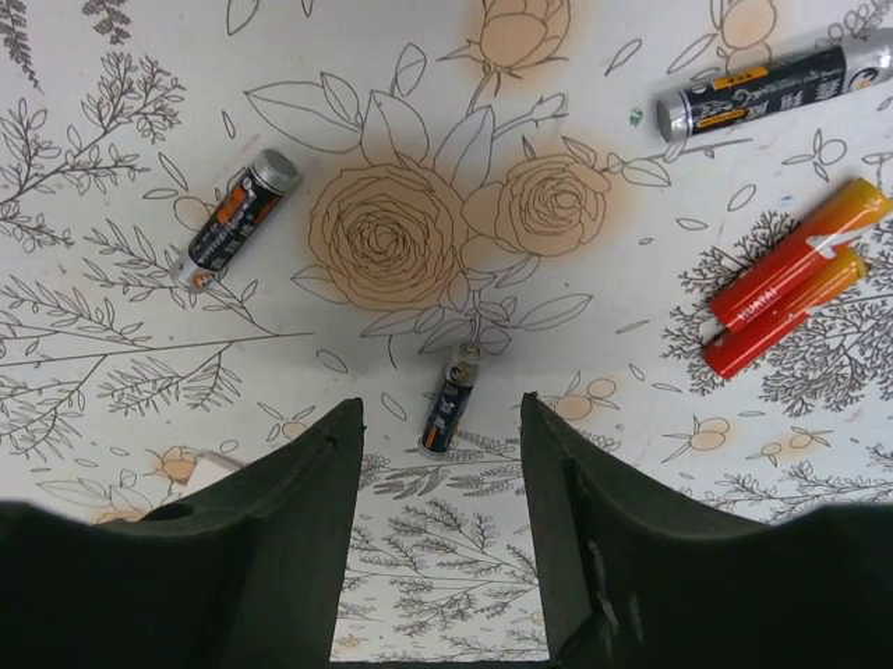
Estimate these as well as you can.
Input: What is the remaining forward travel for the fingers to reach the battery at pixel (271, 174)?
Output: Around 2.3 cm.
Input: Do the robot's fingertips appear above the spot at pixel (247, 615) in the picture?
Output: Yes.
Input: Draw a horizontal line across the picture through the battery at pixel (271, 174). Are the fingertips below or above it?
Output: Below.
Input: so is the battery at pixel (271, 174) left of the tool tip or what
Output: Yes.
